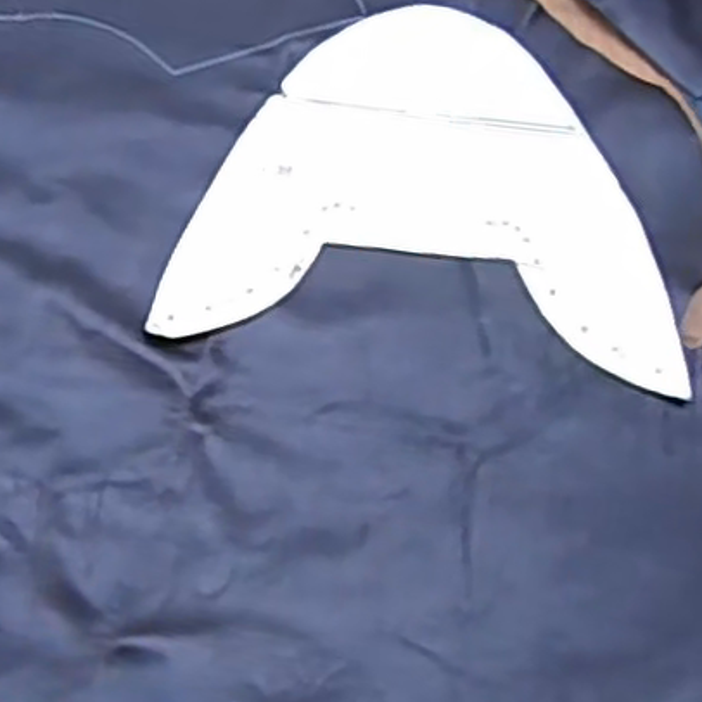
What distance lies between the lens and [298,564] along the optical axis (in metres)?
0.444

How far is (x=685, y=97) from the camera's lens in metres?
0.548

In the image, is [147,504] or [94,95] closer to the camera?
[147,504]

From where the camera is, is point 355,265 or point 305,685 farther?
point 355,265

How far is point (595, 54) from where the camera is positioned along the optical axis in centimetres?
55.4

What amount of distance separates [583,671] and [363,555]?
0.310 ft

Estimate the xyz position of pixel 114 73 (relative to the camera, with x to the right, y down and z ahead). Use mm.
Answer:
(-118, -138, 527)

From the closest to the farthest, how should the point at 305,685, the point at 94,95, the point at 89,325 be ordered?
the point at 305,685 < the point at 89,325 < the point at 94,95

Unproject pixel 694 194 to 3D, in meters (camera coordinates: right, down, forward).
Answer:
(0.163, -0.075, 0.528)

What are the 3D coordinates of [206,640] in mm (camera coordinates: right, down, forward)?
(-57, 111, 430)

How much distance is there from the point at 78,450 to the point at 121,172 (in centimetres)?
13.5

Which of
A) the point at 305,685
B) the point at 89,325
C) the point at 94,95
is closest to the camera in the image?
the point at 305,685

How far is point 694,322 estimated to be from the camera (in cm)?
49.8

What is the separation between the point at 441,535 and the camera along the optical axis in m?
0.456

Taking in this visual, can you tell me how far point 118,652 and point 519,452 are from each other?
184 millimetres

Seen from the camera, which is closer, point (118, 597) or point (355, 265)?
point (118, 597)

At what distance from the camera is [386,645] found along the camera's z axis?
43.4 cm

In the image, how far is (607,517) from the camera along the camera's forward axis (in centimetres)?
46.9

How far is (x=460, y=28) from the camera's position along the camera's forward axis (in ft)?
1.796

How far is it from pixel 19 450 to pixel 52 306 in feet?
0.216

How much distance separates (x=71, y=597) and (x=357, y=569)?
0.113 m

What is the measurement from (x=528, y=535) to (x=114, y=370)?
0.186m

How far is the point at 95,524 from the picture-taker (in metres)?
0.445
